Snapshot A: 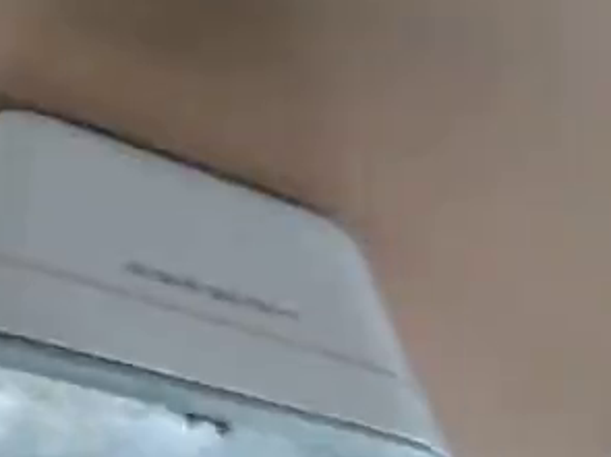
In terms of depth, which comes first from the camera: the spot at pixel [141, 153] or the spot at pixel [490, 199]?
spot at pixel [141, 153]
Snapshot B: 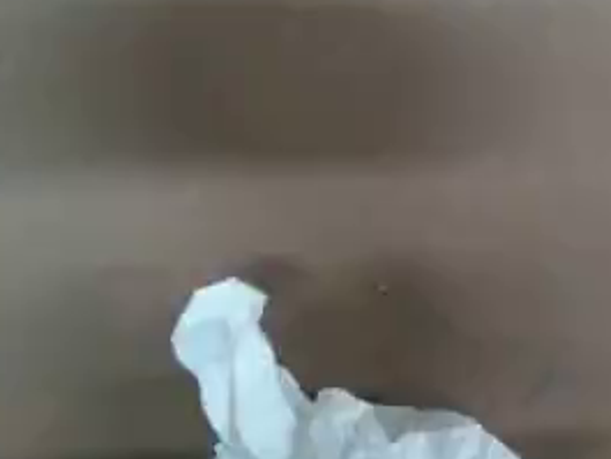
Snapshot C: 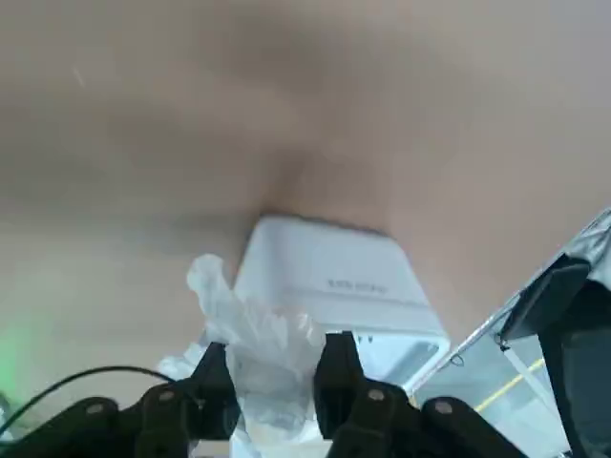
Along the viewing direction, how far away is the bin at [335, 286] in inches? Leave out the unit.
10
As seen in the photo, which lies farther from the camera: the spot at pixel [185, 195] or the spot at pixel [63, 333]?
spot at pixel [63, 333]
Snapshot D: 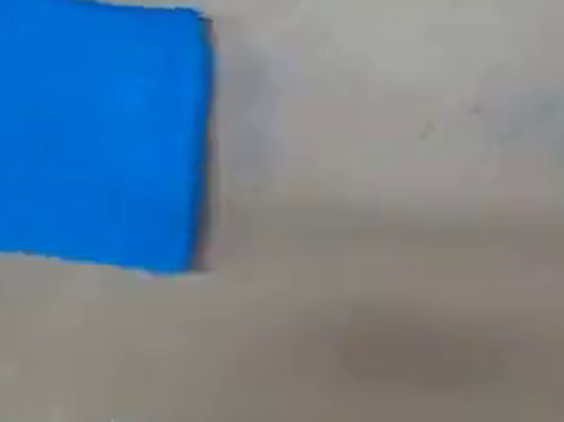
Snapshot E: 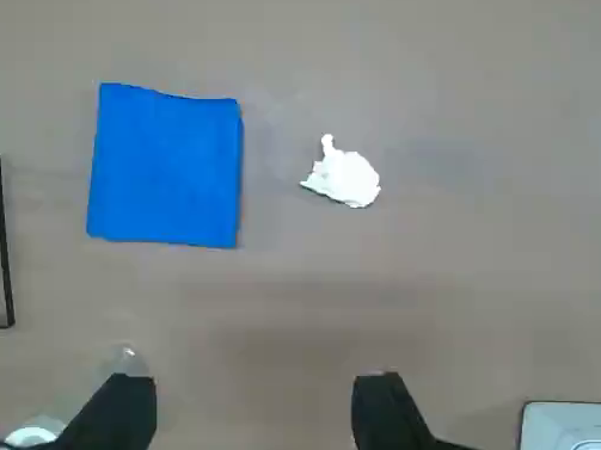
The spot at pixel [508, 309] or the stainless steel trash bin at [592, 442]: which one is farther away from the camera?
spot at pixel [508, 309]
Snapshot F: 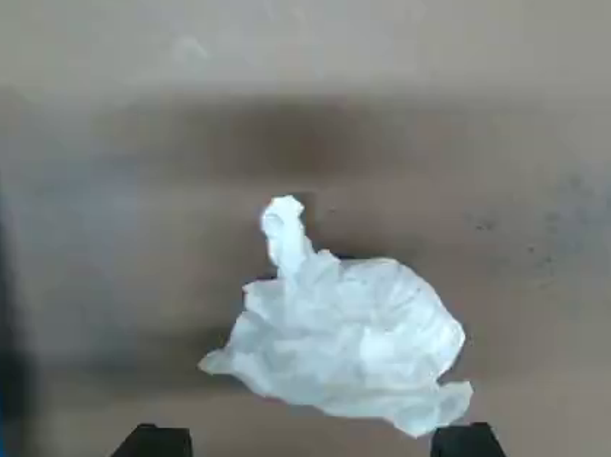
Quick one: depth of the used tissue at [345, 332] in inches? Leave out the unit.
8
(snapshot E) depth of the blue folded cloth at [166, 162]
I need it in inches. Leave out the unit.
22
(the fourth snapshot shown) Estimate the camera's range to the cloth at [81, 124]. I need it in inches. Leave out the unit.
21
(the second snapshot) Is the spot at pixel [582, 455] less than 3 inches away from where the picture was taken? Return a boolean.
false
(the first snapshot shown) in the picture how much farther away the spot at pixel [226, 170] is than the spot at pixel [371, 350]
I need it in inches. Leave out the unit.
2
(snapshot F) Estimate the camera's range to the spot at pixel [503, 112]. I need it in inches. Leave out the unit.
8
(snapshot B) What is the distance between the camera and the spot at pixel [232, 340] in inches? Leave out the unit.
6
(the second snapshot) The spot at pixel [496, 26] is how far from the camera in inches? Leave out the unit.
6
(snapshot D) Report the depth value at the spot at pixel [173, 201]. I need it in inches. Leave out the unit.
21
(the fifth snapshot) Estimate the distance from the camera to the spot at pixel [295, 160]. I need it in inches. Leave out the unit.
23
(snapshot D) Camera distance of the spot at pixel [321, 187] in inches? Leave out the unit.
21
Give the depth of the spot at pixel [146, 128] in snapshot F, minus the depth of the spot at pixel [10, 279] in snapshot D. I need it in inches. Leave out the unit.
-15
